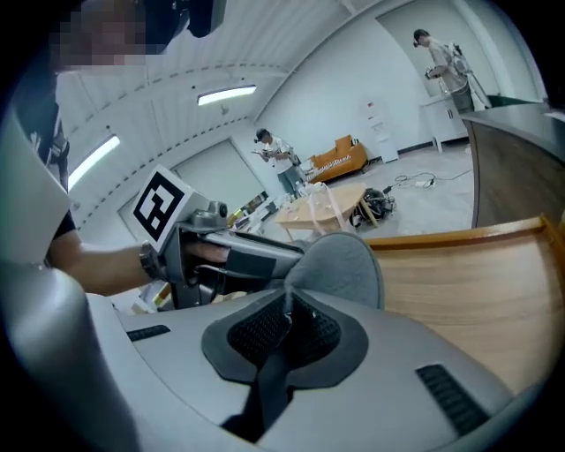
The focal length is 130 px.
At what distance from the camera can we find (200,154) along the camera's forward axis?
2850mm

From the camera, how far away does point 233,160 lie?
3357 mm

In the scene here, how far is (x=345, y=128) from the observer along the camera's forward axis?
2325mm

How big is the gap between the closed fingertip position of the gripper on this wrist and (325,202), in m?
0.886

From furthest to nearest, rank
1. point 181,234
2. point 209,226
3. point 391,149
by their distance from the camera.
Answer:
point 391,149 > point 209,226 > point 181,234

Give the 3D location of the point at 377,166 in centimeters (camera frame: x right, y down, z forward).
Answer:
(165.2, -112.2, 215.6)

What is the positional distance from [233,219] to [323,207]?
2.241ft

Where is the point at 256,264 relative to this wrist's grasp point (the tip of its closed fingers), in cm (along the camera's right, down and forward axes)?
(-2.4, -1.7, 1.1)

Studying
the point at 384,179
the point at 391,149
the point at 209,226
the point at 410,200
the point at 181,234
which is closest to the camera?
the point at 181,234

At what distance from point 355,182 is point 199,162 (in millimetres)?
3625

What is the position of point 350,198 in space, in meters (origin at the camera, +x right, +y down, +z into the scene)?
(0.393, -0.179, 0.828)

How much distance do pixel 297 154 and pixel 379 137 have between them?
7.324 feet

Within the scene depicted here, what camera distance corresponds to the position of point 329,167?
2.640 m

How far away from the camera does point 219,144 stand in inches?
122.07

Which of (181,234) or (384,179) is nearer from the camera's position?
(181,234)

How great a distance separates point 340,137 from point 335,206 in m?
2.655

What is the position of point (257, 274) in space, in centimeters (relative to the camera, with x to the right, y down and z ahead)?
(-3.1, 4.7, 11.9)

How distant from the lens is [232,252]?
4.42 inches

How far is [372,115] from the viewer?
1.687 metres

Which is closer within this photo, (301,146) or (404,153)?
(404,153)

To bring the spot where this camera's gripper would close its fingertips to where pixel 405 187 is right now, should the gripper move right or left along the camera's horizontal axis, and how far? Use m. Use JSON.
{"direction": "right", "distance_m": 1.317}

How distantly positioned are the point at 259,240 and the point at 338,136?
3276 mm

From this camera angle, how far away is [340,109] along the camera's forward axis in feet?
6.863

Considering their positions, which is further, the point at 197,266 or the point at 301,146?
the point at 301,146

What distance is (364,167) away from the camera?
2.472 m

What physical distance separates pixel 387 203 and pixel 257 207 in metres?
3.289
